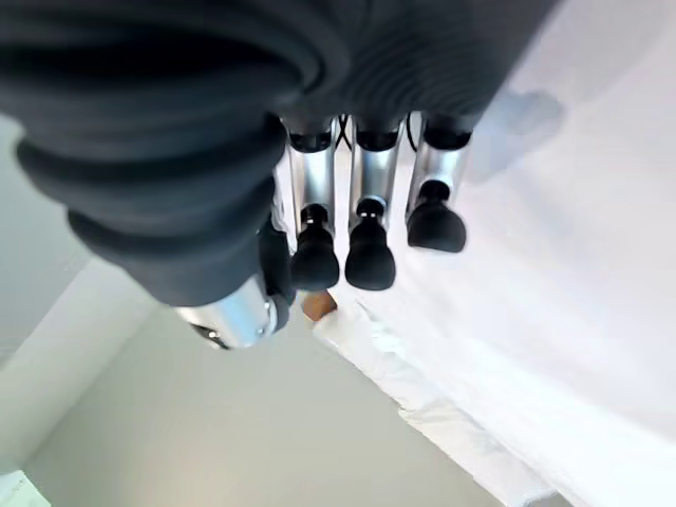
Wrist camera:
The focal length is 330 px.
Input: Estimate how far from the lens the spot at pixel [569, 157] is.
Output: Its depth is about 119 millimeters.
Input: What depth would a depth sensor at the camera report for the spot at pixel [100, 251]?
Output: Somewhere near 67 millimeters.
Input: How far back from the lens is the spot at pixel [302, 263]?
Output: 120 millimeters.
Input: Looking at this photo, what's the depth of the spot at pixel [442, 32]?
Output: 62 millimeters.
